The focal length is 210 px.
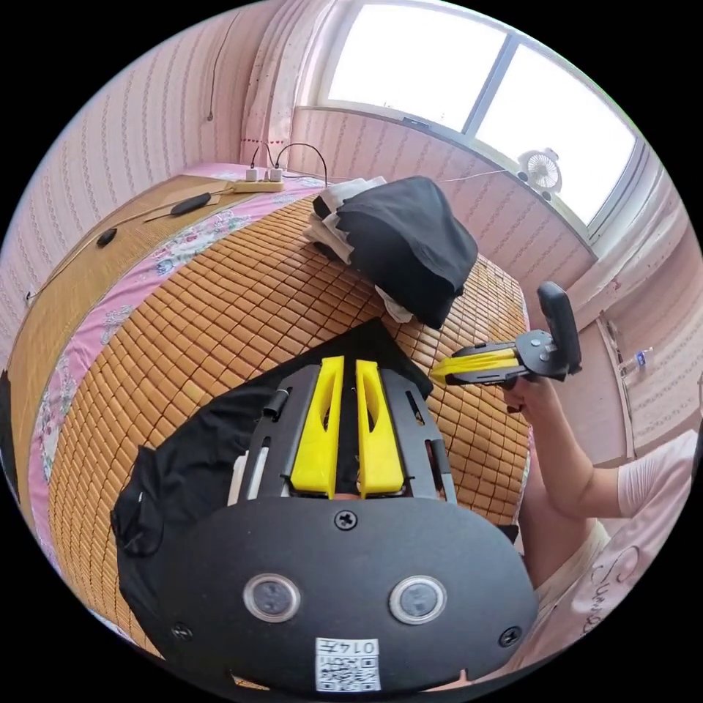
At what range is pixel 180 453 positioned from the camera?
19.0cm

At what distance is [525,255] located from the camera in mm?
1001

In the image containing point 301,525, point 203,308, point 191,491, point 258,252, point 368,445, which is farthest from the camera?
point 258,252

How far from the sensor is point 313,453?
0.068m

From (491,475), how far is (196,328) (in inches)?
21.92

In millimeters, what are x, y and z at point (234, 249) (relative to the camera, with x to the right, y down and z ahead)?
(-286, -258, 401)

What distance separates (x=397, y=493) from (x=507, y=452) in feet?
1.242

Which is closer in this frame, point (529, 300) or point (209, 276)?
point (209, 276)

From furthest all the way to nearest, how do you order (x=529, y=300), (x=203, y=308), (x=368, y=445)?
(x=529, y=300) → (x=203, y=308) → (x=368, y=445)

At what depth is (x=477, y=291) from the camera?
20.70 inches

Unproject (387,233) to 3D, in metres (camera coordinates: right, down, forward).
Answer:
(0.046, -0.182, 0.269)

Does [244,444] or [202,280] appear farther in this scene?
[202,280]

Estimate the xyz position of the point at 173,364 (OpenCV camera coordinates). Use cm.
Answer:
(-28.6, 0.9, 25.1)

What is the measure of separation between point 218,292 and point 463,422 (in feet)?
1.637

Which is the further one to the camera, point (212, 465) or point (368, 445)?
point (212, 465)

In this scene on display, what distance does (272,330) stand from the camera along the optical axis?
0.320 m

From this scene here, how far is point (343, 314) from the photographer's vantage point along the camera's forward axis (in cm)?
36.7

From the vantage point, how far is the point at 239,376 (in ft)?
0.893

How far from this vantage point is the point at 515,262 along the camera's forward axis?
107.6 cm

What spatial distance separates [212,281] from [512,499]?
0.705m

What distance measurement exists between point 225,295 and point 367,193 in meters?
0.308

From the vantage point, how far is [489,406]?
0.336 meters

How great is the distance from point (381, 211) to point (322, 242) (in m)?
0.200
